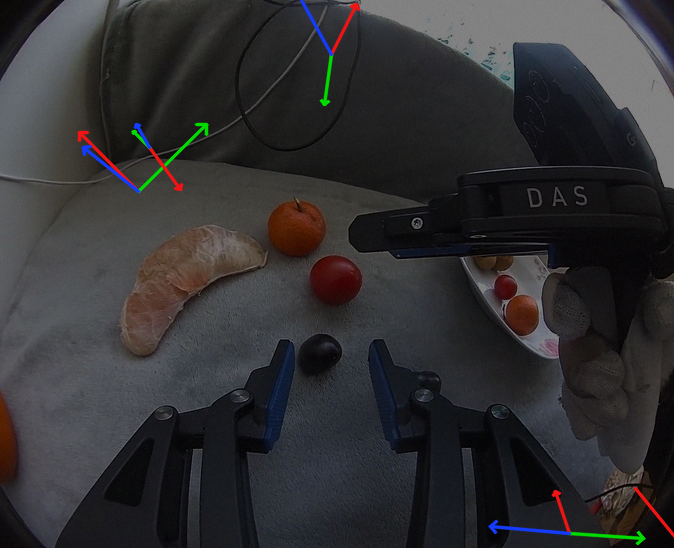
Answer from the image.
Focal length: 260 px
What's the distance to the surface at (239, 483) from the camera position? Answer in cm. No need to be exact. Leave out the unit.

4

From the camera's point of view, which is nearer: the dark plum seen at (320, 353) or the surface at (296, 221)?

dark plum seen at (320, 353)

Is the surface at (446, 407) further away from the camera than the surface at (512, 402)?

No

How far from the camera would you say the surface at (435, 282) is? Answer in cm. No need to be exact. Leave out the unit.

21

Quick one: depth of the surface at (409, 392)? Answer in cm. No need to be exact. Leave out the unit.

8

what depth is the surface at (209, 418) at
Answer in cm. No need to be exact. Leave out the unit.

6

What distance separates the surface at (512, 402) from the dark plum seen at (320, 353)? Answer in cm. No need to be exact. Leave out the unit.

16

